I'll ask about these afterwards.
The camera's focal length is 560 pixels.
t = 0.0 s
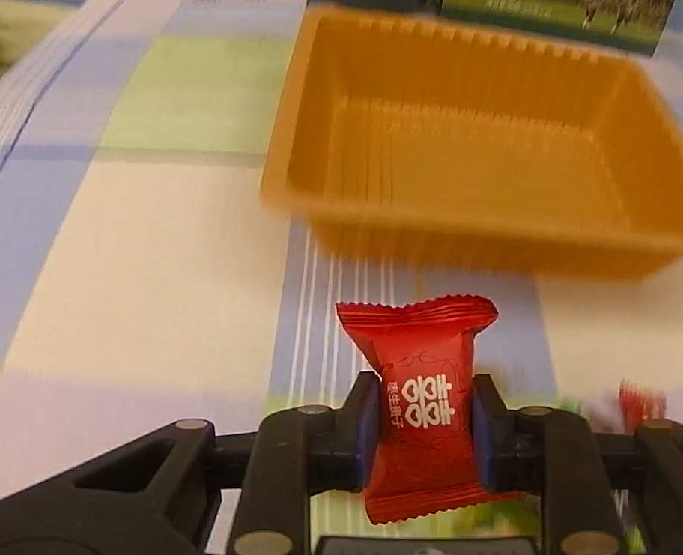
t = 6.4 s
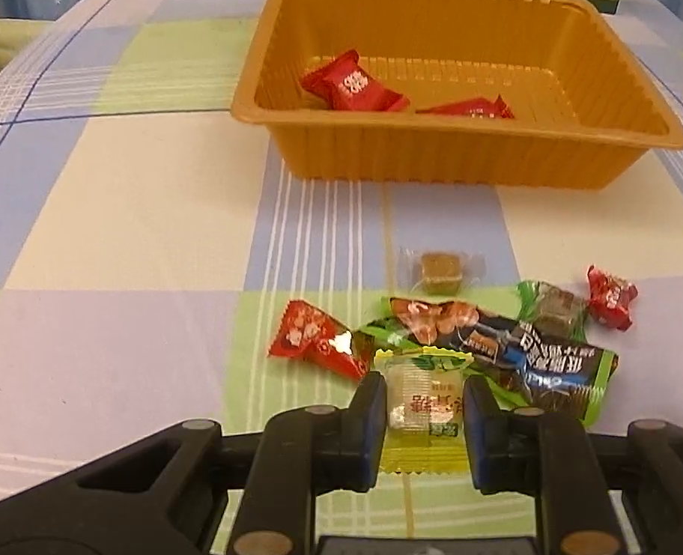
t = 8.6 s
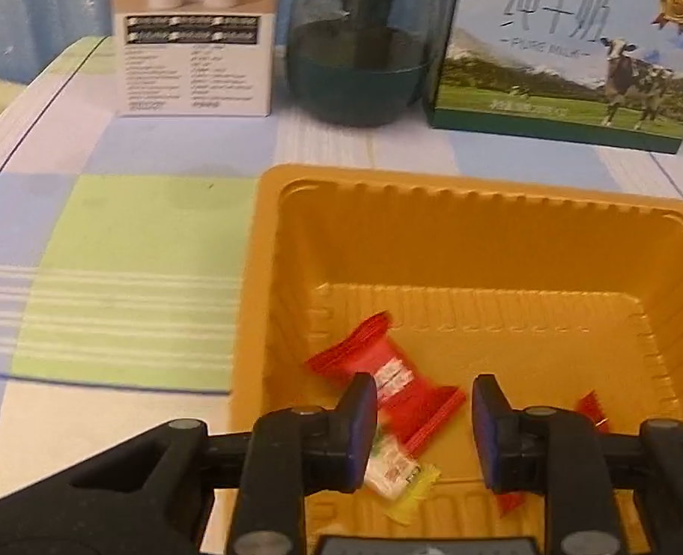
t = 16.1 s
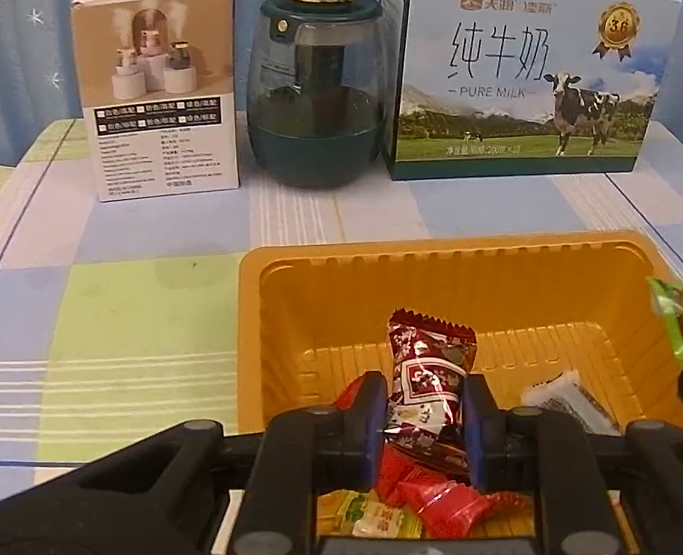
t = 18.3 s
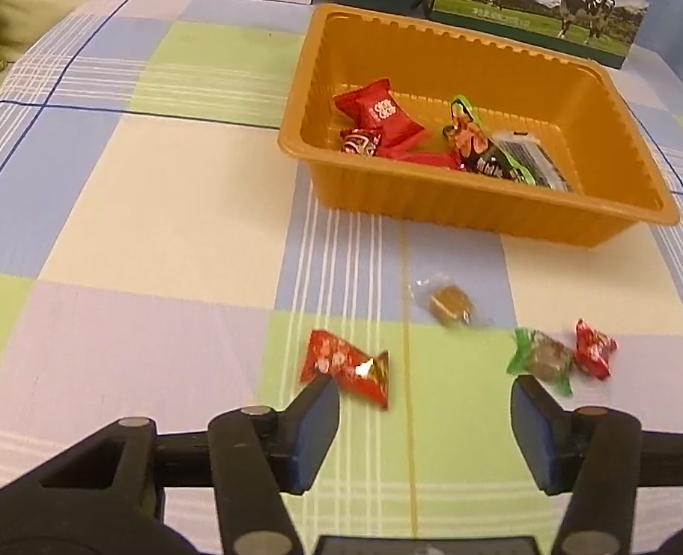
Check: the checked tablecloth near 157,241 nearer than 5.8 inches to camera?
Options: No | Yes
No
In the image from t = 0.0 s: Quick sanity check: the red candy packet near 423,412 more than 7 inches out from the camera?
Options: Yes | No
No
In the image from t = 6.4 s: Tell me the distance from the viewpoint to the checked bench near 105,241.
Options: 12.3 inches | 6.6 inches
12.3 inches
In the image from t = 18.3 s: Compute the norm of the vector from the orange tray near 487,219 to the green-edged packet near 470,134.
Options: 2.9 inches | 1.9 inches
2.9 inches
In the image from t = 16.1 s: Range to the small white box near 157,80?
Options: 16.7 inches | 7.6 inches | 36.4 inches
16.7 inches
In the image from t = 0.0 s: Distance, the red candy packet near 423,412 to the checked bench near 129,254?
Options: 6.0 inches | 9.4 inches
9.4 inches
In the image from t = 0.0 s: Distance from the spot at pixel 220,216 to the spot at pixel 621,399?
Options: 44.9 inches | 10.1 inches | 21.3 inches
10.1 inches
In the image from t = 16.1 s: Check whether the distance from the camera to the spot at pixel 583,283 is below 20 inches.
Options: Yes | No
Yes
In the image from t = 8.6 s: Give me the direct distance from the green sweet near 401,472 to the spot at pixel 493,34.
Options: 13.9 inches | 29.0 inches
13.9 inches
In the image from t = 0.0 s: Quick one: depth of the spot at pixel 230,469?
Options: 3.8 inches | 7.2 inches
3.8 inches
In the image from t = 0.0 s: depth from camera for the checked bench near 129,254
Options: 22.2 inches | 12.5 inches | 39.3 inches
12.5 inches
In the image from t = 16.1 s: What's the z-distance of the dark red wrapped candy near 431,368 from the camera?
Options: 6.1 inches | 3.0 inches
6.1 inches
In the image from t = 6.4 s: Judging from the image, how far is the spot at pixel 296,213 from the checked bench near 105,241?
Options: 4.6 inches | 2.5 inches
4.6 inches
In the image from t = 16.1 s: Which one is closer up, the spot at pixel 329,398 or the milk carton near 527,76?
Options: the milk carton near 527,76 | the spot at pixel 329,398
the spot at pixel 329,398
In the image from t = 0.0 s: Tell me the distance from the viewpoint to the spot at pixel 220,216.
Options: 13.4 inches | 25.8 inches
13.4 inches
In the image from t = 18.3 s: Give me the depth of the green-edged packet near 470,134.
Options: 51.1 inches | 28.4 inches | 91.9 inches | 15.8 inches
15.8 inches
